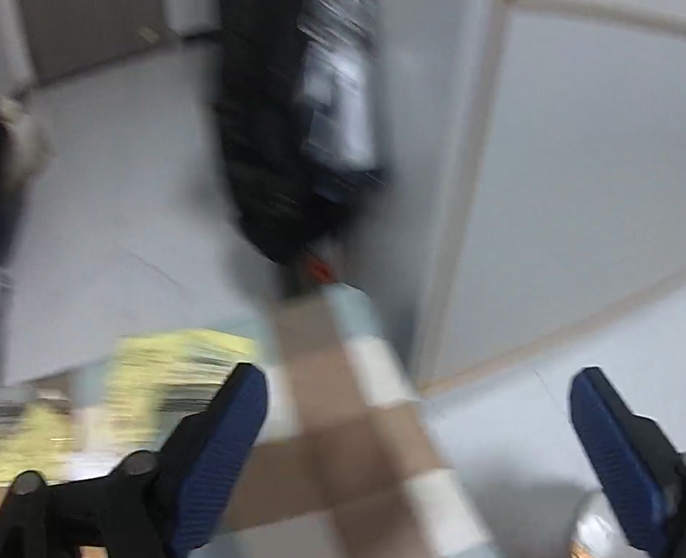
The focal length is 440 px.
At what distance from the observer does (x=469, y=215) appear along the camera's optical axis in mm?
398

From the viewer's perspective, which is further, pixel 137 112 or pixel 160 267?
pixel 137 112

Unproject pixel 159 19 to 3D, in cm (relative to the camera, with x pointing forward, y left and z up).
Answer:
(196.4, 105.9, 136.7)

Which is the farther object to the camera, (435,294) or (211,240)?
(211,240)

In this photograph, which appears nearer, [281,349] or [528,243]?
[281,349]

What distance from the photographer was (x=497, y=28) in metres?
0.261

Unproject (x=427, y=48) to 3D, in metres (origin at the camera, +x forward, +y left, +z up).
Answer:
(0.313, -0.062, 0.183)

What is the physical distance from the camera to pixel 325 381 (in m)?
0.343

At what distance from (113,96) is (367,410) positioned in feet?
6.359

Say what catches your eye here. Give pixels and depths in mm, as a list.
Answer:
- checked cloth [358,516]: 274 mm
- white trash bin [592,534]: 565 mm

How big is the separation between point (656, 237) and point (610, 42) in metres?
0.453

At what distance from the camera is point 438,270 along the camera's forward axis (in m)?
0.450

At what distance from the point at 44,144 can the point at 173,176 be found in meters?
0.608

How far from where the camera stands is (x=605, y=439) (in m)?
0.080

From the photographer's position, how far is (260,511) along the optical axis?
279mm

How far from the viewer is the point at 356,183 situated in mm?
479

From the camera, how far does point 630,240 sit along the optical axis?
56.1cm

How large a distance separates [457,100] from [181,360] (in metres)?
0.293
